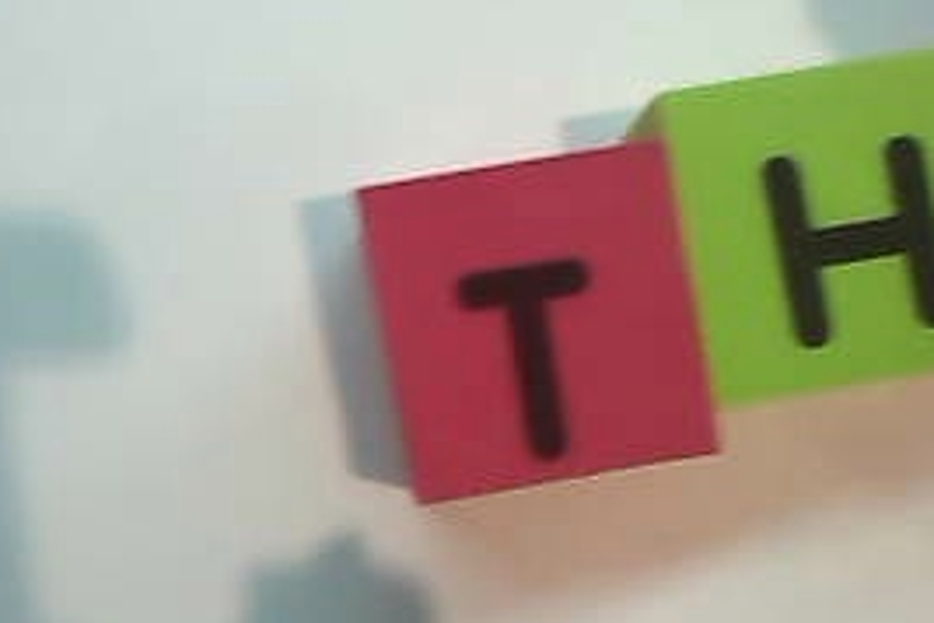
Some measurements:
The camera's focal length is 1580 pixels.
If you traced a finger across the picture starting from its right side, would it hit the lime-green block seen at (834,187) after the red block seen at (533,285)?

no

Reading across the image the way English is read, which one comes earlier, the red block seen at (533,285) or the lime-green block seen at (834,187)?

the red block

